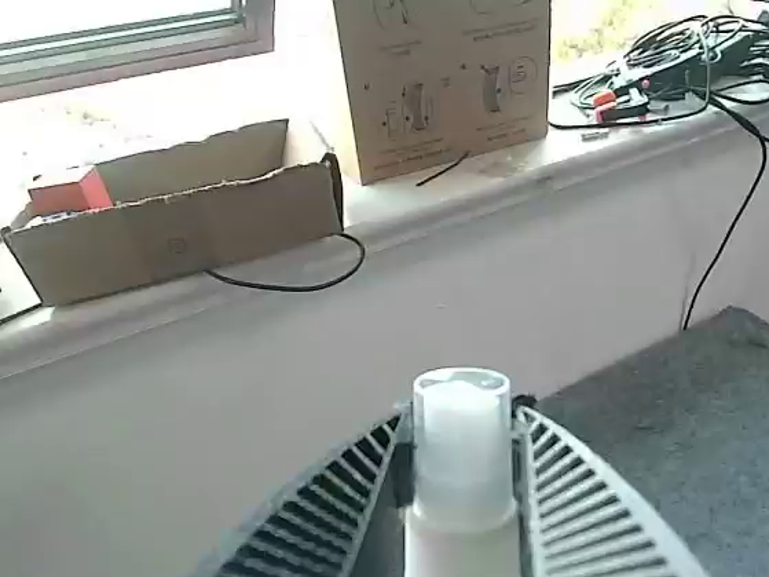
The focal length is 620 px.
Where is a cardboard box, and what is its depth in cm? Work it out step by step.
Position in the image: (222, 200)
Endpoints: (12, 252), (332, 171)
Size in pixels = sqrt((332 - 12)**2 + (252 - 171)**2) = 330 px
Real size ~ 19.2 cm
Depth = focal length * real size / size in pixels = 620 * 19.2 / 330 = 36.1 cm
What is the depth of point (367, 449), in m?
0.121
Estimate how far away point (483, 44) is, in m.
0.483
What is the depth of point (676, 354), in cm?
72.4
